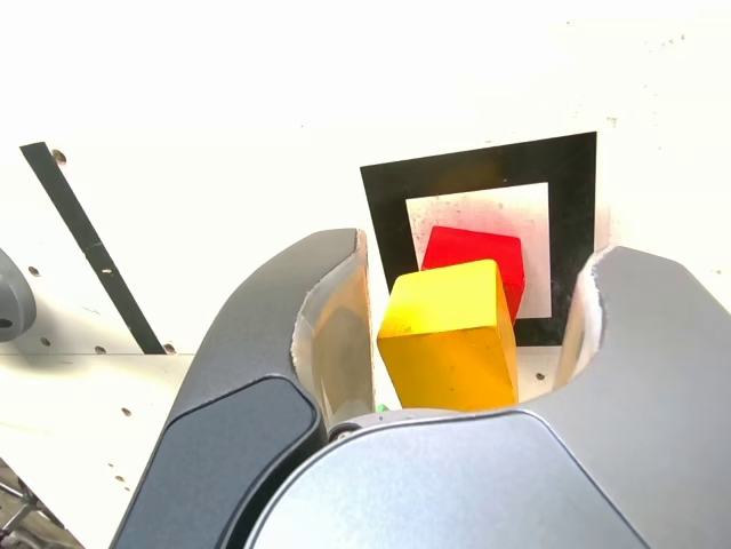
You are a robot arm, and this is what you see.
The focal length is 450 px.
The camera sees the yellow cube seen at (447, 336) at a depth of fourteen centimetres.
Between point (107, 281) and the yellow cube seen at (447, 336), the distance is twenty-four centimetres.
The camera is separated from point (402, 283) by seventeen centimetres.
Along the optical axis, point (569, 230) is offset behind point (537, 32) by three centimetres.
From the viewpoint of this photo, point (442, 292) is sixteen centimetres away.
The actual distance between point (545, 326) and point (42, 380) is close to thirty-nine centimetres.
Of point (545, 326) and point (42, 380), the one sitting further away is point (42, 380).
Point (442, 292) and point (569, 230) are eight centimetres apart.
